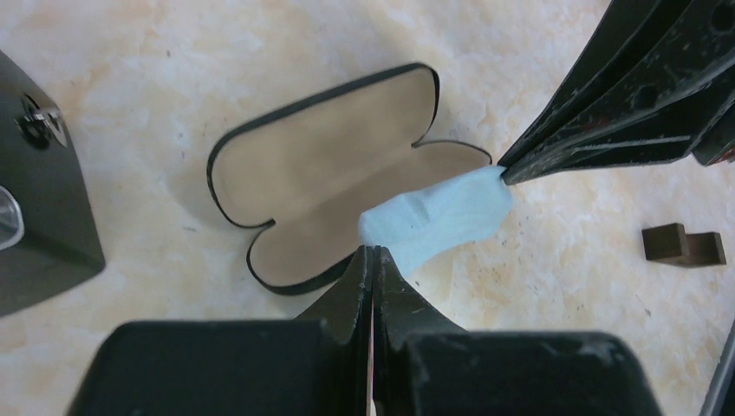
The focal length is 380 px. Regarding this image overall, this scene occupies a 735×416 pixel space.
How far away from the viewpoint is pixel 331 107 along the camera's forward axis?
20.6 centimetres

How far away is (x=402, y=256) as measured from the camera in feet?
0.597

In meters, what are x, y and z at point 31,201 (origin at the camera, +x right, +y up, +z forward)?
(-0.127, 0.002, 0.138)

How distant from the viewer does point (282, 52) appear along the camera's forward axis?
0.257 meters

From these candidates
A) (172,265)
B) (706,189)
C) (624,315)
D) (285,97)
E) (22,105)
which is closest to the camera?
(22,105)

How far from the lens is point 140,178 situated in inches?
8.03

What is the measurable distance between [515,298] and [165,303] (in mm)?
227

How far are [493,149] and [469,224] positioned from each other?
128 mm

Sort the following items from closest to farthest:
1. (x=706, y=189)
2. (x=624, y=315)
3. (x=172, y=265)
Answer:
(x=172, y=265), (x=624, y=315), (x=706, y=189)

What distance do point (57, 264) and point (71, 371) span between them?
2.23 inches

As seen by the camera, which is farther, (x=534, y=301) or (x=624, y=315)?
(x=624, y=315)

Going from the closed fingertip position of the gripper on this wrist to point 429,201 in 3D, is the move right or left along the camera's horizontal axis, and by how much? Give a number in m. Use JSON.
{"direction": "right", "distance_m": 0.027}

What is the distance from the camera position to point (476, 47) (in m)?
0.330

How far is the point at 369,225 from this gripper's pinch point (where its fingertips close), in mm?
24

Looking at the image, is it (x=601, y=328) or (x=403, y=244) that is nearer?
(x=403, y=244)

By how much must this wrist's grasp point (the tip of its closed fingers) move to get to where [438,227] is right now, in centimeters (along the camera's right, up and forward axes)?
(3.2, 1.0, 3.9)

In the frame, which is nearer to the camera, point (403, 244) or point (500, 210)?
point (403, 244)

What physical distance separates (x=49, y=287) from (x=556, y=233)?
326mm

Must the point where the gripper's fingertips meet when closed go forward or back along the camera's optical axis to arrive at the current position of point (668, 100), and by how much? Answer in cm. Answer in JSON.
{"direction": "back", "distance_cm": 2.5}

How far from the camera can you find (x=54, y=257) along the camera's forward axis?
0.148m

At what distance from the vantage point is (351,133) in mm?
232

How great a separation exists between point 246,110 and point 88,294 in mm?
132

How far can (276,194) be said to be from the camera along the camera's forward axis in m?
0.215

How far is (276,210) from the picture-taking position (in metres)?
0.219

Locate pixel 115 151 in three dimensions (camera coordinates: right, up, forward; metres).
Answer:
(-0.141, 0.031, 0.203)

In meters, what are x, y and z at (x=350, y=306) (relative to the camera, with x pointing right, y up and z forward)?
(-0.005, -0.023, 0.087)

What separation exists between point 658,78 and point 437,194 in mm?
95
